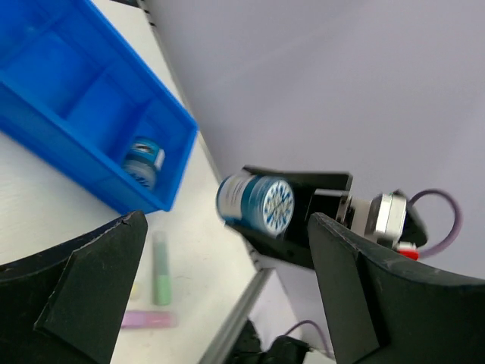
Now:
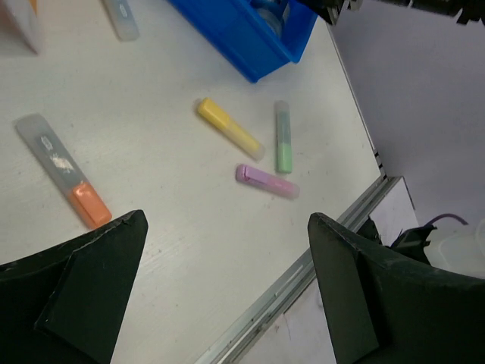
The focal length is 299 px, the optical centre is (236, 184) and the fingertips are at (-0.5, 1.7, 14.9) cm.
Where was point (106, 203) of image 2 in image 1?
out of view
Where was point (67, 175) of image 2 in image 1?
out of view
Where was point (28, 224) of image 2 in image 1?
out of view
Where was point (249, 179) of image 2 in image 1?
[125, 326]
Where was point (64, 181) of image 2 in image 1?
out of view
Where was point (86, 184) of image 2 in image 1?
out of view
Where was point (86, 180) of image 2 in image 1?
out of view
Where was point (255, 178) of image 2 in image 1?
[132, 323]
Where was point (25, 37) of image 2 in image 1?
out of view
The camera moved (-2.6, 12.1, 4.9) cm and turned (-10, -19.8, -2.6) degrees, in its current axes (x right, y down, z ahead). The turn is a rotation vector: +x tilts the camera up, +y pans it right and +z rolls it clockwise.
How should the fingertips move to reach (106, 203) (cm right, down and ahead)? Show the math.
Same point in image 1: out of view, so can't triangulate
Depth ≈ 30.4 cm
Right of the camera ≈ -13.4 cm
Down from the camera ≈ 1.9 cm
From the fingertips = (right, down, depth) − fingertips = (-13.4, 1.9, 30.4) − (-0.5, 1.7, 14.9) = (-12.9, 0.2, 15.5) cm
Is that point where the fingertips would close? no
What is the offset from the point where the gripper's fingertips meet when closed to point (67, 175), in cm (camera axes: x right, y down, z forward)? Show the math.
Same point in image 1: out of view, so can't triangulate
Depth ≈ 27.4 cm
Right of the camera ≈ -15.7 cm
Down from the camera ≈ -0.9 cm
From the fingertips = (right, down, depth) − fingertips = (-15.7, -0.9, 27.4) − (-0.5, 1.7, 14.9) = (-15.2, -2.6, 12.5) cm
Is that point where the fingertips would close? no
